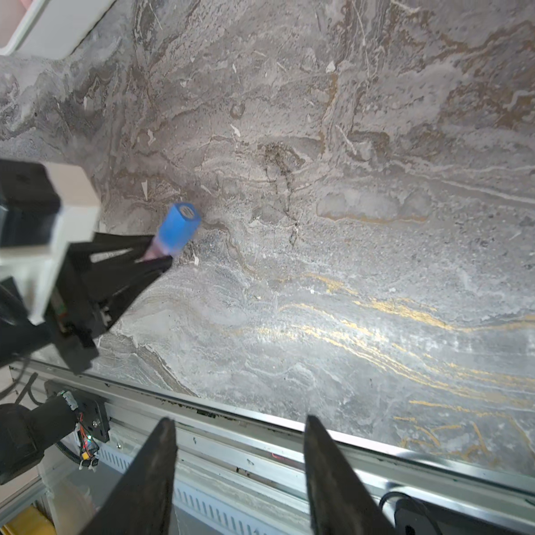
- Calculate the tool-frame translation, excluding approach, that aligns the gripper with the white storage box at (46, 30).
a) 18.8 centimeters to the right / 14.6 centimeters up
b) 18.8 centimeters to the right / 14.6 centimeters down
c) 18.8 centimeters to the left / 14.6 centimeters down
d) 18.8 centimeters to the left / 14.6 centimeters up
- d
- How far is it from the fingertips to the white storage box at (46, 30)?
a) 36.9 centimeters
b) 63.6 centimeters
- a
